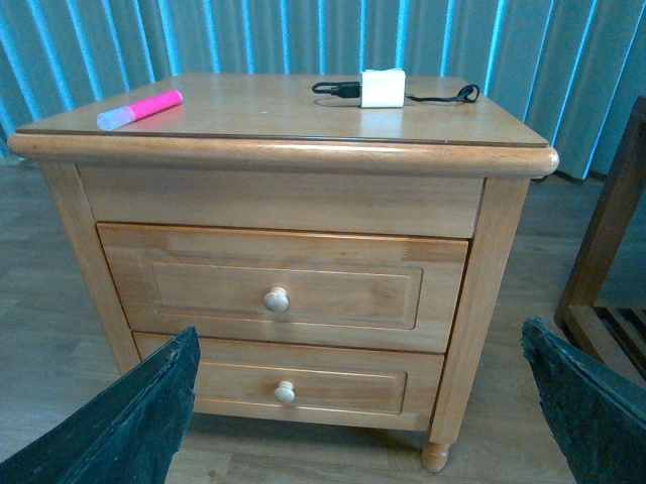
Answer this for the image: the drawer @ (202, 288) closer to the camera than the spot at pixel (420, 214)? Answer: Nope.
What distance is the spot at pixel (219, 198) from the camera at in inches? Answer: About 14.8 inches.
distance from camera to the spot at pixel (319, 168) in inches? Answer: Depth: 13.4 inches.
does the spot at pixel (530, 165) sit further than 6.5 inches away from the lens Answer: Yep.
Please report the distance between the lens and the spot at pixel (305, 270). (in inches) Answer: Estimated at 16.2 inches.
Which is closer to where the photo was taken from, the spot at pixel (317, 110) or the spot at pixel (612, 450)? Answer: The spot at pixel (612, 450).
